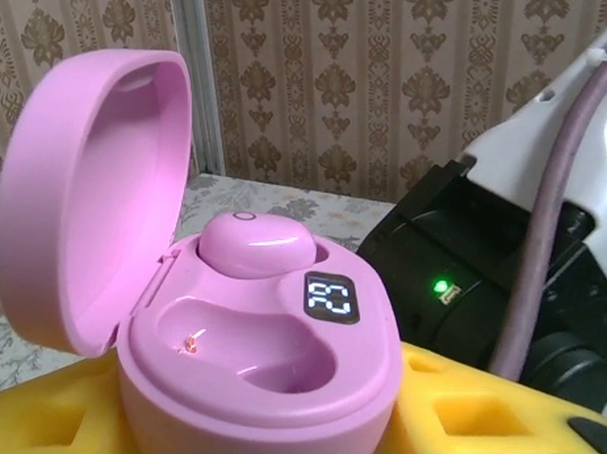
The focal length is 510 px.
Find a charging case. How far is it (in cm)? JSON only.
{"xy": [258, 370], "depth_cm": 7.0}
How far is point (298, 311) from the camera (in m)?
0.074
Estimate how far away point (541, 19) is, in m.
0.632
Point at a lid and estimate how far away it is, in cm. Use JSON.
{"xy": [87, 200], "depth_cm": 7.6}
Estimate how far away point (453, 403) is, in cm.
6.7
